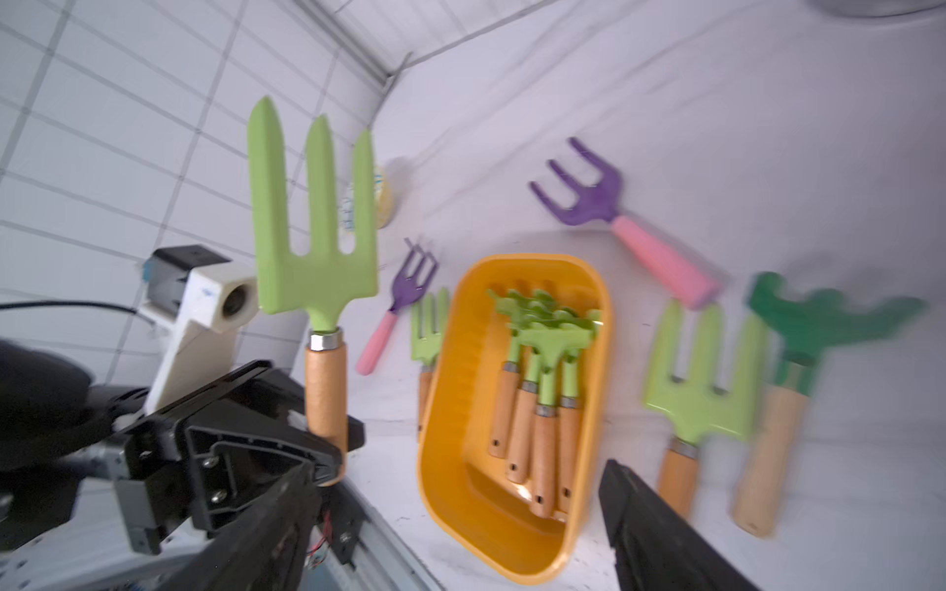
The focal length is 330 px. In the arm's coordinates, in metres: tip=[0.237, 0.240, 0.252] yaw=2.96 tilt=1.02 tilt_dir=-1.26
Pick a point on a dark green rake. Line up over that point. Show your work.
Dark green rake: at (819, 327)
Where the gripper would land: (643, 457)
Gap right in the image ≈ 0.124 m
Gap up in the image ≈ 0.077 m
Image right, in the arm's axes = (cos(yaw), sin(yaw)) = (cos(2.96), sin(2.96)) = (-0.984, 0.181)
Image up, in the arm's axes = (-sin(yaw), cos(yaw)) = (-0.181, -0.984)
Move = gap right · image right + gap up · image up = 0.124 · (-0.984, 0.181) + 0.077 · (-0.181, -0.984) = (-0.136, -0.053) m
New position = tip + move = (0.237, 0.240) + (-0.136, -0.053) = (0.101, 0.187) m
Length of the move = √((-0.136)² + (-0.053)²) = 0.146 m
Already lined up (within 0.02 m)? 0.146 ≥ 0.02, so no
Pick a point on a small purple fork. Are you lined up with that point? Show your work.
Small purple fork: at (409, 286)
Where the gripper would land: (643, 457)
Gap right in the image ≈ -0.289 m
Gap up in the image ≈ 0.218 m
Image right, in the arm's axes = (cos(yaw), sin(yaw)) = (cos(2.96), sin(2.96)) = (-0.984, 0.181)
Image up, in the arm's axes = (-sin(yaw), cos(yaw)) = (-0.181, -0.984)
Move = gap right · image right + gap up · image up = -0.289 · (-0.984, 0.181) + 0.218 · (-0.181, -0.984) = (0.245, -0.267) m
New position = tip + move = (0.237, 0.240) + (0.245, -0.267) = (0.482, -0.027) m
Length of the move = √(0.245² + (-0.267)²) = 0.362 m
Lined up (within 0.02 m)? 0.362 ≥ 0.02, so no
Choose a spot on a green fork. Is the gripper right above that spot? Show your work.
Green fork: at (701, 399)
Where the gripper would land: (643, 457)
Gap right in the image ≈ 0.050 m
Gap up in the image ≈ 0.039 m
Image right, in the arm's axes = (cos(yaw), sin(yaw)) = (cos(2.96), sin(2.96)) = (-0.984, 0.181)
Image up, in the arm's axes = (-sin(yaw), cos(yaw)) = (-0.181, -0.984)
Move = gap right · image right + gap up · image up = 0.050 · (-0.984, 0.181) + 0.039 · (-0.181, -0.984) = (-0.056, -0.029) m
New position = tip + move = (0.237, 0.240) + (-0.056, -0.029) = (0.181, 0.211) m
Length of the move = √((-0.056)² + (-0.029)²) = 0.063 m
Lined up (within 0.02 m)? 0.063 ≥ 0.02, so no
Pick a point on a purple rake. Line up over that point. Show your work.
Purple rake: at (619, 224)
Where the gripper would land: (643, 457)
Gap right in the image ≈ 0.019 m (as if seen from straight overhead; perspective puts the point's pixel left of the landing spot)
Gap up in the image ≈ 0.190 m
Image right, in the arm's axes = (cos(yaw), sin(yaw)) = (cos(2.96), sin(2.96)) = (-0.984, 0.181)
Image up, in the arm's axes = (-sin(yaw), cos(yaw)) = (-0.181, -0.984)
Move = gap right · image right + gap up · image up = 0.019 · (-0.984, 0.181) + 0.190 · (-0.181, -0.984) = (-0.053, -0.184) m
New position = tip + move = (0.237, 0.240) + (-0.053, -0.184) = (0.184, 0.056) m
Length of the move = √((-0.053)² + (-0.184)²) = 0.191 m
Already lined up (within 0.02 m)? 0.191 ≥ 0.02, so no
